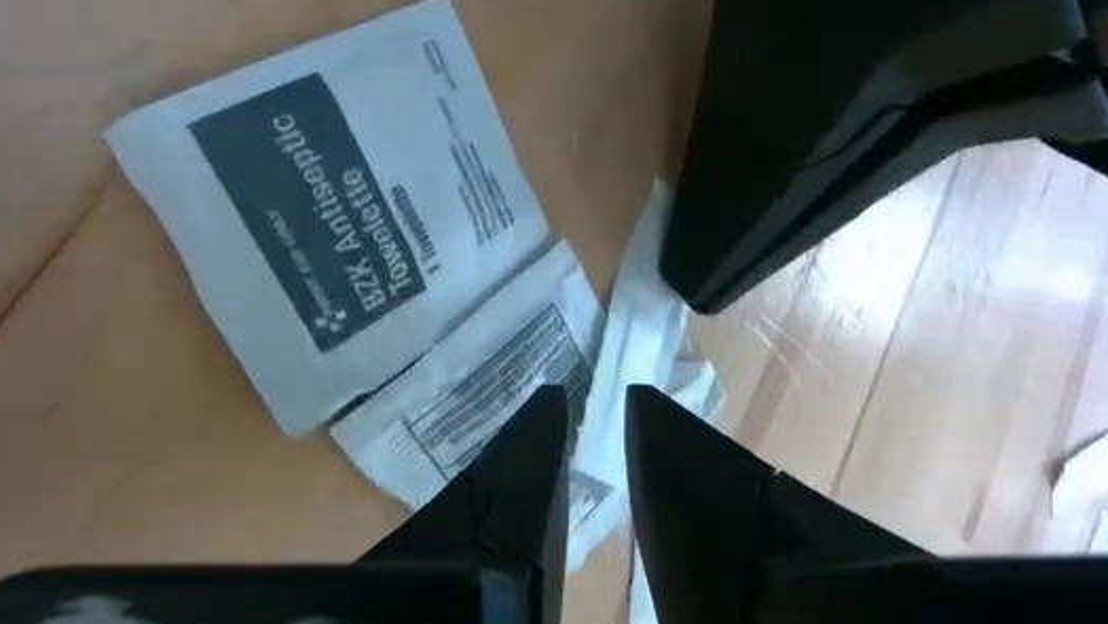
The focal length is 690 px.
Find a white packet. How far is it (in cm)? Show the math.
Position in the image: (326, 174)
Edges: (195, 285), (501, 131)
Span in pixels = sqrt((501 - 195)^2 + (285 - 131)^2) = 343 px
True span ≈ 5.4 cm
Distance = focal length * true span / span in pixels = 690 * 5.4 / 343 = 10.9 cm
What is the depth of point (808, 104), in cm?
11.2
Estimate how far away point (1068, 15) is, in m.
0.09
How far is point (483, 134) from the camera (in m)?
0.12
